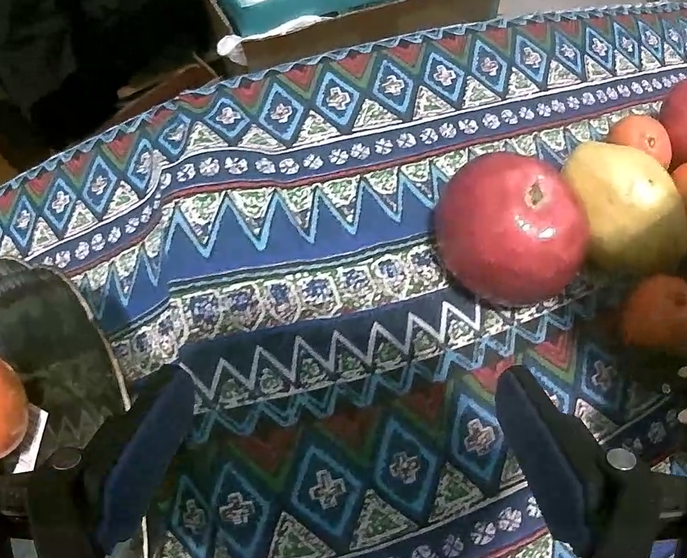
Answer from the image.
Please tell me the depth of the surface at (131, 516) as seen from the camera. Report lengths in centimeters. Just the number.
7.1
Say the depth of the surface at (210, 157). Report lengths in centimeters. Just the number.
21.8
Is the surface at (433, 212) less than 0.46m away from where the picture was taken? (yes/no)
Yes.
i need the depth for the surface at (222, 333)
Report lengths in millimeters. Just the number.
183
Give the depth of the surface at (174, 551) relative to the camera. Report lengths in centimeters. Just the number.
16.1
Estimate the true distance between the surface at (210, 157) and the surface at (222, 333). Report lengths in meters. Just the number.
0.096
